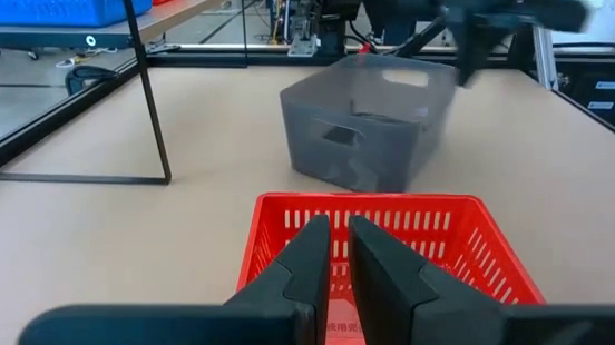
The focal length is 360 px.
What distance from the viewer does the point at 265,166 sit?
1.350ft

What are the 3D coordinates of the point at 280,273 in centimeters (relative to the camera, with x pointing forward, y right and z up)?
(6.8, -0.5, -1.9)

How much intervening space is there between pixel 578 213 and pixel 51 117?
63.7cm

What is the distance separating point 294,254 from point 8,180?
0.44m

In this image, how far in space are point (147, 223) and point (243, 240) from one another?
0.308 feet

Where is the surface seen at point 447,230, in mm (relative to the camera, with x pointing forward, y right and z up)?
(258, 100, -42)

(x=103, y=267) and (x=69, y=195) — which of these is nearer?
(x=103, y=267)

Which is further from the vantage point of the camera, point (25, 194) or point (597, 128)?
point (597, 128)

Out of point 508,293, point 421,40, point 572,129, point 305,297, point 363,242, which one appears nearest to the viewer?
point 305,297

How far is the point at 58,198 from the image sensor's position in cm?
35.8

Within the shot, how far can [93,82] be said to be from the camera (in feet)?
2.01

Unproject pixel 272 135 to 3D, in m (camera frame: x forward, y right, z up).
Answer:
(0.476, -0.047, 0.049)

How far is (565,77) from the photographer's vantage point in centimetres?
73.3

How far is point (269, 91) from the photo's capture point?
0.61m

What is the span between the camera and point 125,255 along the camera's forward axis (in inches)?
11.62

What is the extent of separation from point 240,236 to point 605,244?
314 mm

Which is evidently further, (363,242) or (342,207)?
(342,207)

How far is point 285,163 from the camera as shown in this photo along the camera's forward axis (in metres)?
0.42

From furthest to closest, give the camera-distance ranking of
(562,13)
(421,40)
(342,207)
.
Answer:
(421,40) → (562,13) → (342,207)

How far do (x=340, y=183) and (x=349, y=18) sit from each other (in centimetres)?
43.7

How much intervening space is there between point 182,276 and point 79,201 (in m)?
0.16

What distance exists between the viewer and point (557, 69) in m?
0.72

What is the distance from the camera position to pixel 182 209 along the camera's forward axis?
0.34 m
